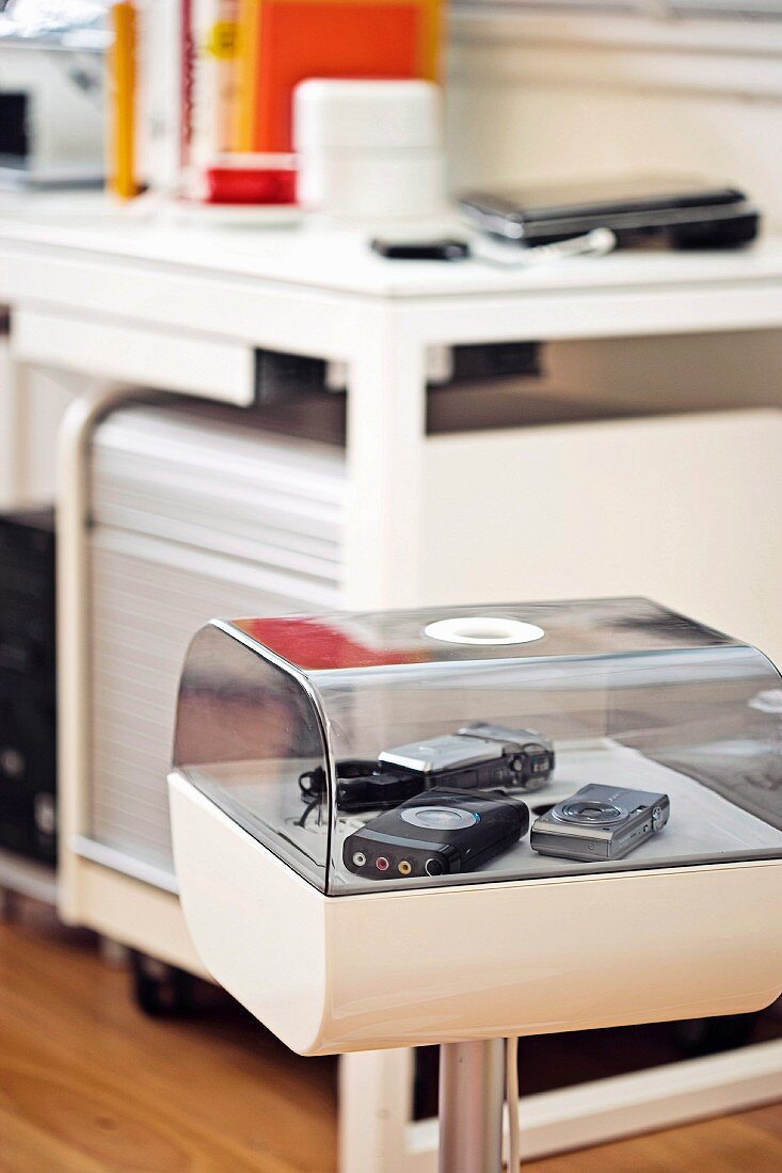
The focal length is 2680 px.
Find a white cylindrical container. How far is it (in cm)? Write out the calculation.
Pixel: (369, 148)
Opposite edges: (293, 118), (443, 176)
Span in the image = sqrt((443 - 293)^2 + (176 - 118)^2) = 161 px
Physical span ≈ 15.5 cm
Distance from the camera = focal length * physical span / span in the image = 2680 * 15.5 / 161 = 258.0 cm
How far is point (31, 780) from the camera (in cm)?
270.2
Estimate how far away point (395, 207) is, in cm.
261.8
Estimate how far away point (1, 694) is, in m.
2.72
